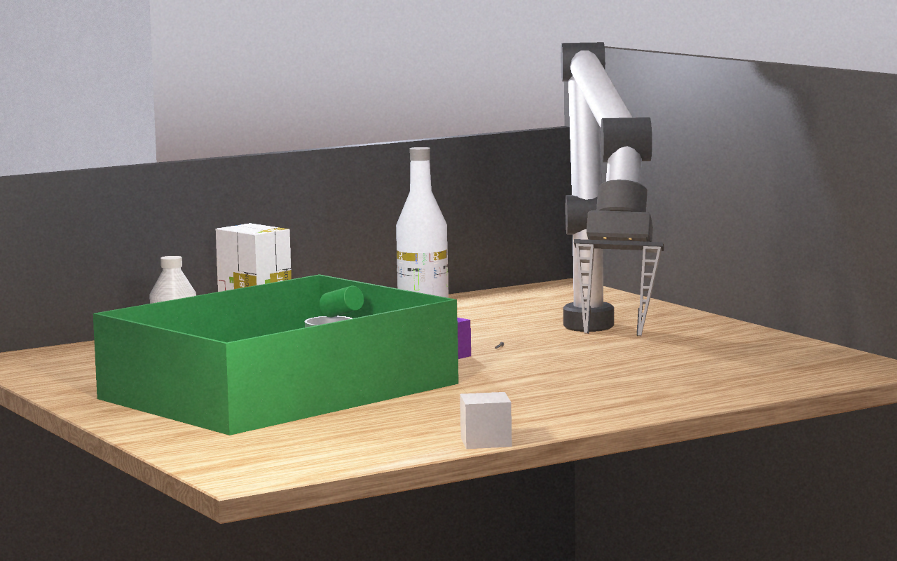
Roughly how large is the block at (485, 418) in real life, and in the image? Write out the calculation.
Real size ≈ 6.9 cm
Edge pixels: (485, 393), (486, 447)
Size in the image = √((486 − 485)² + (447 − 393)²) = 54 px
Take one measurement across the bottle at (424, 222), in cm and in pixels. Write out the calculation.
Real size ≈ 7.3 cm
Edge pixels: (396, 223), (445, 222)
Size in the image = √((445 − 396)² + (223 − 222)²) = 49 px
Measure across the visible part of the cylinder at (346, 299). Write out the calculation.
Real size ≈ 6.4 cm
Edge pixels: (320, 307), (362, 295)
Size in the image = √((362 − 320)² + (307 − 295)²) = 44 px
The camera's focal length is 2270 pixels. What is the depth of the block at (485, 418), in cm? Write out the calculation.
Depth = focal length × real size / size in the image = 2270 × 6.9 / 54 = 290.1 cm
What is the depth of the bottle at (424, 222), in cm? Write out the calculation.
Depth = focal length × real size / size in the image = 2270 × 7.3 / 49 = 338.2 cm
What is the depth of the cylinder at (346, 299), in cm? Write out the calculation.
Depth = focal length × real size / size in the image = 2270 × 6.4 / 44 = 330.2 cm
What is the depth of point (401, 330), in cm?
308.3
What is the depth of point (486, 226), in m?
3.861
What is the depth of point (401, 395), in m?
3.097
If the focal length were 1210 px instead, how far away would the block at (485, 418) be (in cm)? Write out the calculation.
Depth = focal length × real size / size in the image = 1210 × 6.9 / 54 = 154.6 cm
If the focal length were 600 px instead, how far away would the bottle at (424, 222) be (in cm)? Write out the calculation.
Depth = focal length × real size / size in the image = 600 × 7.3 / 49 = 89.4 cm
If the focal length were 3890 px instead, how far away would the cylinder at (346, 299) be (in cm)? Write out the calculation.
Depth = focal length × real size / size in the image = 3890 × 6.4 / 44 = 565.8 cm
